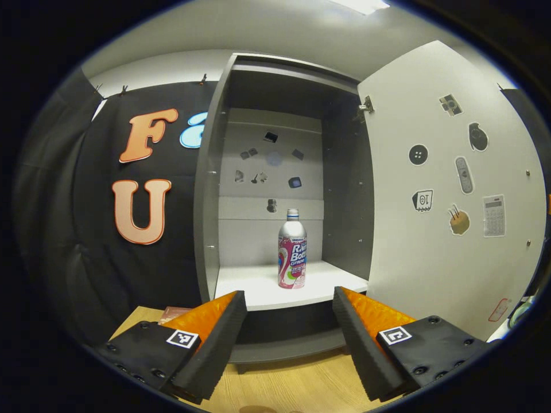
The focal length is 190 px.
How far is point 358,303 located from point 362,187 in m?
0.38

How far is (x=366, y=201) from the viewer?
410 millimetres

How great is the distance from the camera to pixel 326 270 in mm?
492

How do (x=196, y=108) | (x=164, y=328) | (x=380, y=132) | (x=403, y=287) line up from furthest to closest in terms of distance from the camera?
(x=196, y=108) > (x=380, y=132) > (x=403, y=287) > (x=164, y=328)

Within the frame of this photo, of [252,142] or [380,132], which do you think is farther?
[252,142]

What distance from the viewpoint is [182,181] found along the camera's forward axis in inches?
26.69

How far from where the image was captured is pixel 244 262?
1.830 ft

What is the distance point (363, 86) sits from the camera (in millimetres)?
360

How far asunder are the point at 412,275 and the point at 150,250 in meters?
0.87

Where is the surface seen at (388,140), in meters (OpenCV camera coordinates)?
(0.237, -0.162, 0.313)

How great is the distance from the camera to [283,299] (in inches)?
12.11

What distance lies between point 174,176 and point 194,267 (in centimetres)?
42.9

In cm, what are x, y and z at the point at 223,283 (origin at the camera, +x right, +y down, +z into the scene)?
(-12.4, 20.3, 38.6)

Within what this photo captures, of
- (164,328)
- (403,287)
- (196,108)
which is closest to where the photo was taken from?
(164,328)

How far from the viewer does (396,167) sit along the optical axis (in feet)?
0.98

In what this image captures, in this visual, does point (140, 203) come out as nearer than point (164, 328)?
No

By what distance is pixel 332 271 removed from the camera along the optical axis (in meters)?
0.48

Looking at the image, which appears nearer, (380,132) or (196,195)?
(196,195)

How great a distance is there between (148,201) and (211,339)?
2.489 feet

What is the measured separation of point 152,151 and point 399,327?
36.46 inches

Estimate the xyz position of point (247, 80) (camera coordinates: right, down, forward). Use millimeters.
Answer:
(-79, -372, 366)

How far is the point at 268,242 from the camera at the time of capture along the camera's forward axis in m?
0.58

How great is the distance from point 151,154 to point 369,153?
834mm
